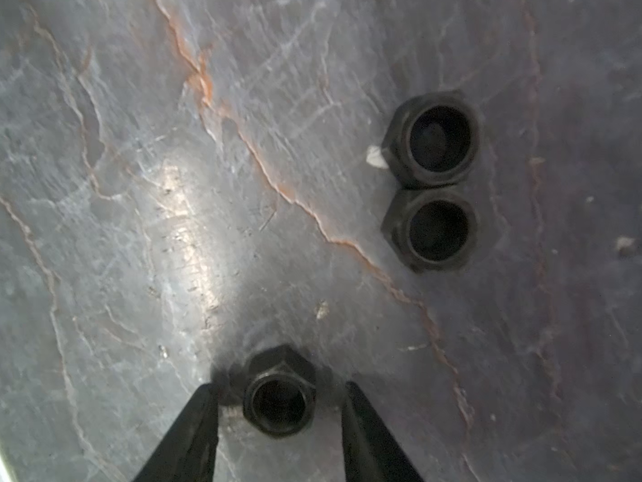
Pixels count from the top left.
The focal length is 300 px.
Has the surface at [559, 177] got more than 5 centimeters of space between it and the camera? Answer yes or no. yes
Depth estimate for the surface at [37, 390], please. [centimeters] approx. 9.3 centimeters
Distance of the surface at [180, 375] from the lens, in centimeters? approx. 9.6 centimeters
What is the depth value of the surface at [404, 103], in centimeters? approx. 8.7 centimeters
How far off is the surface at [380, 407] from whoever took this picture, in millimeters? approx. 103 millimeters
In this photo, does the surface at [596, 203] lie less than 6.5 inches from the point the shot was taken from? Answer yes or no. yes
